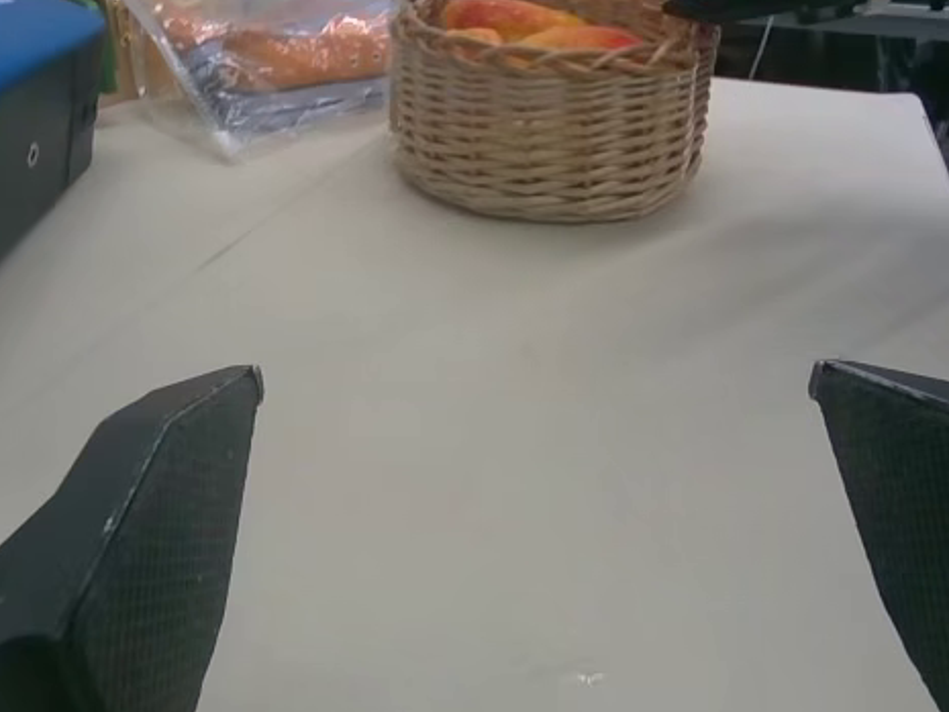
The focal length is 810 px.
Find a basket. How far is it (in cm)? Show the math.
Pixel: (552, 127)
Endpoints: (394, 16), (714, 70)
Span in the image = sqrt((714 - 394)^2 + (70 - 16)^2) = 325 px
Real span: about 18.1 cm
Distance = focal length * real span / span in the image = 810 * 18.1 / 325 = 45.1 cm
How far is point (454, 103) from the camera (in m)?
0.441
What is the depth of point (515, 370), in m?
0.350
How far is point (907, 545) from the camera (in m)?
0.082
